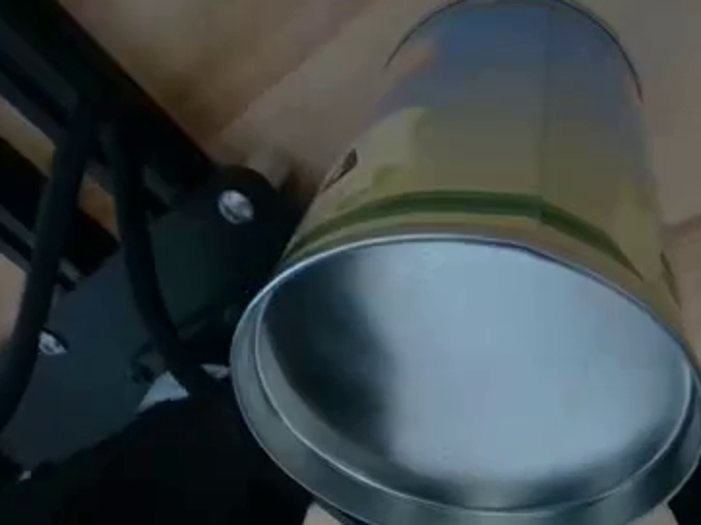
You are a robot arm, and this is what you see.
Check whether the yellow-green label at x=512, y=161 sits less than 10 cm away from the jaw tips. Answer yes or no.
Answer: yes
